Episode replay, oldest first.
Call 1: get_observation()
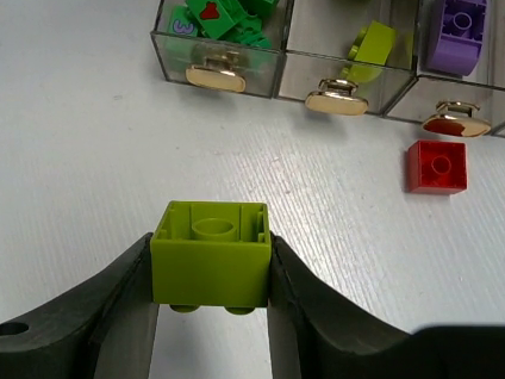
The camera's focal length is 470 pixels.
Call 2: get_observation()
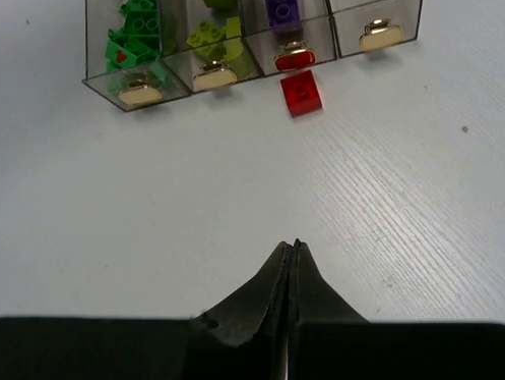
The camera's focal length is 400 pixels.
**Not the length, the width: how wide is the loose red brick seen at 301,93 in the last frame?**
About 3 cm, judging by the image.

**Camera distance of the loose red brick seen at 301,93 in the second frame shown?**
Somewhere near 38 cm.

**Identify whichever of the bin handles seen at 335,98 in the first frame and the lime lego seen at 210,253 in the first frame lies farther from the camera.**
It's the bin handles.

